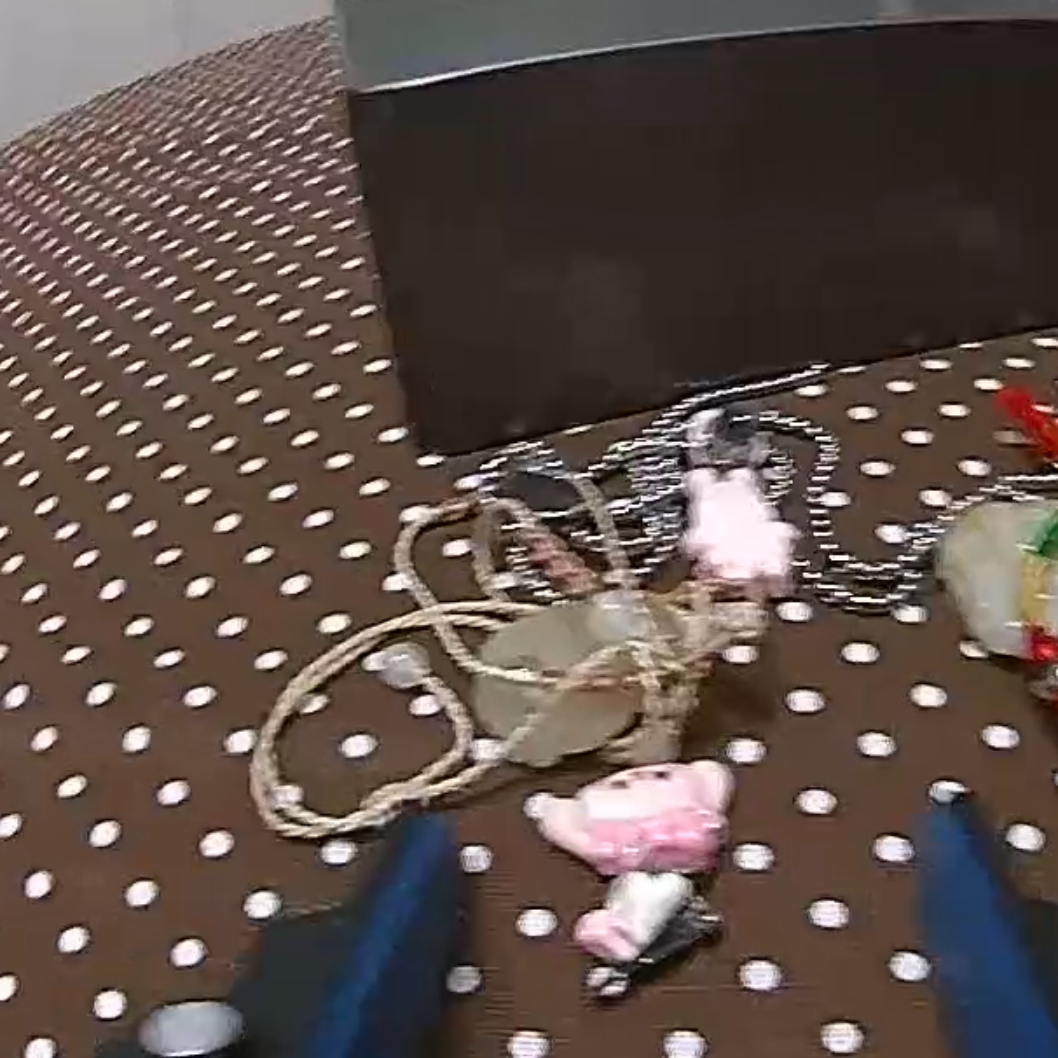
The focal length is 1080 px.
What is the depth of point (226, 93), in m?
0.375
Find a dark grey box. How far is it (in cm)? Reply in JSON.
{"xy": [646, 177], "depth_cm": 16.5}
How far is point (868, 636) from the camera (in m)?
0.153
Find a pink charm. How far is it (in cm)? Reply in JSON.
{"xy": [657, 816], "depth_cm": 12.5}
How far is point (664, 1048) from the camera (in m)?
0.108
